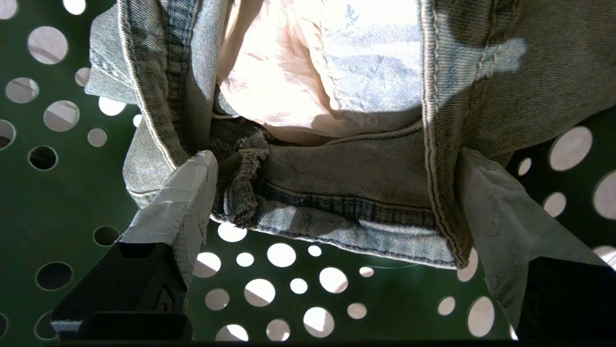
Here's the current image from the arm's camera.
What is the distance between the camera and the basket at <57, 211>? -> 0.145 meters
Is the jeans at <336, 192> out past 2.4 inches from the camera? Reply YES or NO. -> YES
